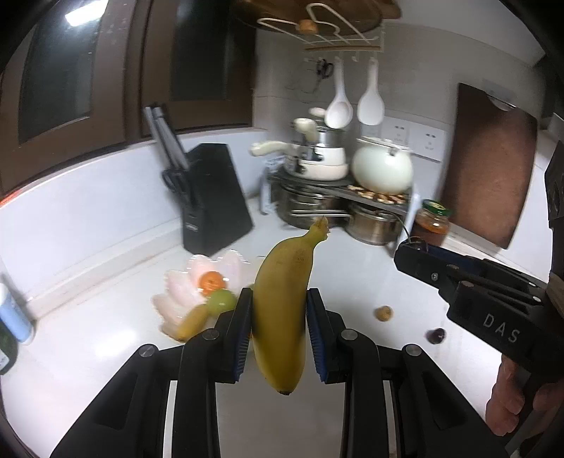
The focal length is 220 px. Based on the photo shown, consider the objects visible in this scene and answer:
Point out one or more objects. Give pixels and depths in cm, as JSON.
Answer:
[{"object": "shiny white desk", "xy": [352, 282], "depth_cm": 40.6}, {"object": "small yellow banana", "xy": [192, 321], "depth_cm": 26.2}, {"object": "petal-shaped bowl", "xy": [183, 292], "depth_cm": 31.4}, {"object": "orange fruit", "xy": [211, 280], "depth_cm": 32.7}]

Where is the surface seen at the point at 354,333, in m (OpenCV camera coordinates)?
(0.030, 0.038, 0.078)

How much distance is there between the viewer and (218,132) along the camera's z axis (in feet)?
1.606

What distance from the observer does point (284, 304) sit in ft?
0.339

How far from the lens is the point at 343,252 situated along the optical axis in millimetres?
494

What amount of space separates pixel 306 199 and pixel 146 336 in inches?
18.09

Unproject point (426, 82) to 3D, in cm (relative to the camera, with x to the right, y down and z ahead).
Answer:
(39.5, -42.1, 36.4)

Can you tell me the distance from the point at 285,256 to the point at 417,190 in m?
0.437

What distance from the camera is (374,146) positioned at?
0.429 meters

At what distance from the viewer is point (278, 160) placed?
1.918 feet

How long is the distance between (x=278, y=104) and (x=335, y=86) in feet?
0.607

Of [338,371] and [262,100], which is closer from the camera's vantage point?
[338,371]

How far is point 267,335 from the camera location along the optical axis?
0.319 ft

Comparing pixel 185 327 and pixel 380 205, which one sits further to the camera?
pixel 380 205

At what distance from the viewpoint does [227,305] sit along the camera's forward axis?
28.9 centimetres

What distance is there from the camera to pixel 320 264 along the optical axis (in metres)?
0.453

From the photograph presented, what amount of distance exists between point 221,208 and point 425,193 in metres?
0.546

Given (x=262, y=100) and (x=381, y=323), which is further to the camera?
(x=262, y=100)
